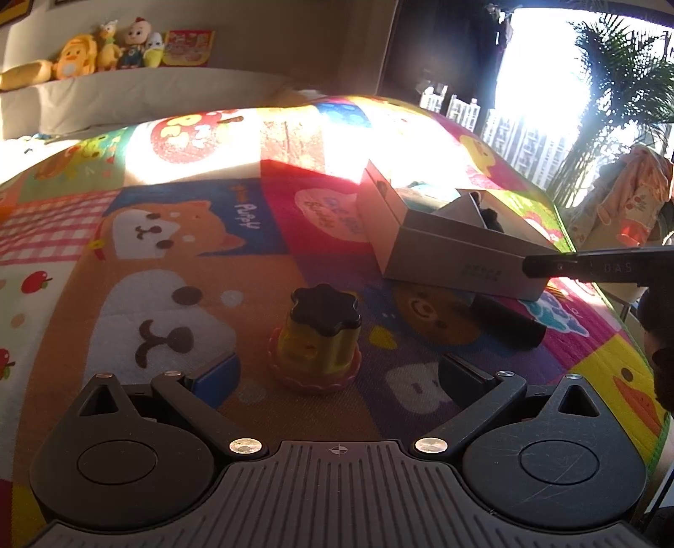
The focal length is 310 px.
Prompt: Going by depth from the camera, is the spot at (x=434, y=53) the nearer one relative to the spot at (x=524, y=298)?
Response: nope

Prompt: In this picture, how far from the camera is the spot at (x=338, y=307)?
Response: 16.5 cm

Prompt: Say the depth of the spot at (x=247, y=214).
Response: 33.7 cm

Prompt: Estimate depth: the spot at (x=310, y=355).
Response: 15.9 cm

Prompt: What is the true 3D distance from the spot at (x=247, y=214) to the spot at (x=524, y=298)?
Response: 32.7 cm

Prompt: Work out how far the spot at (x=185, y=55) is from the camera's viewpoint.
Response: 114.2 cm

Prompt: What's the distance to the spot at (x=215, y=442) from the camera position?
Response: 6.2 cm

